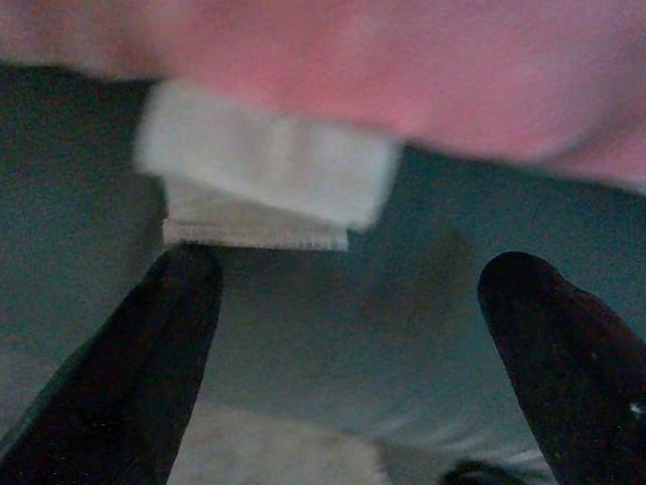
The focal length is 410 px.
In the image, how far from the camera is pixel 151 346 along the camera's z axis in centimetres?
6.4

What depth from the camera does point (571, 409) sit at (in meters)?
0.066

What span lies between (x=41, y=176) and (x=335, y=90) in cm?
7.7

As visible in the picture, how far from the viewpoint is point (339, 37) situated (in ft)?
0.215

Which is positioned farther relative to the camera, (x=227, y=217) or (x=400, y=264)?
(x=400, y=264)

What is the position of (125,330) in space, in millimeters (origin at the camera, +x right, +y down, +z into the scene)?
(-32, 14, 64)

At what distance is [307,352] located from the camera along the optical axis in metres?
0.128

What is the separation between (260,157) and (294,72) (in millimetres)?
22

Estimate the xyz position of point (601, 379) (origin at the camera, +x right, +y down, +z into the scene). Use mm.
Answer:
(41, 20, 60)

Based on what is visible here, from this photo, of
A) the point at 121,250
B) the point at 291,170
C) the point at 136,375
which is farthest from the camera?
the point at 121,250

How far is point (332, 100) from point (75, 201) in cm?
7.1

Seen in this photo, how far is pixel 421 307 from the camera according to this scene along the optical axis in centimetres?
12.3

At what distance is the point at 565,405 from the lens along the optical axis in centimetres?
6.7

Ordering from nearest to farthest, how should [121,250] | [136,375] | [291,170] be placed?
[136,375] → [291,170] → [121,250]

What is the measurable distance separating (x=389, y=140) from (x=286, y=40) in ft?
0.104

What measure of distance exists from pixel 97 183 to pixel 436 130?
83 mm

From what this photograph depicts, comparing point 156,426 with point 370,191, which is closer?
point 156,426

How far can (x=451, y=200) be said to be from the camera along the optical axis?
0.115m

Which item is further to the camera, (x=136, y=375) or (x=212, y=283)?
(x=212, y=283)

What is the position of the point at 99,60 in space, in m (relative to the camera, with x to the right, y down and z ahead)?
(-0.042, -0.034, 0.074)

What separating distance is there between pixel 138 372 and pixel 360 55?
6.1cm

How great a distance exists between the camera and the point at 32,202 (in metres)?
0.101

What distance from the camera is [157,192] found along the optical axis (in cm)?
10.2
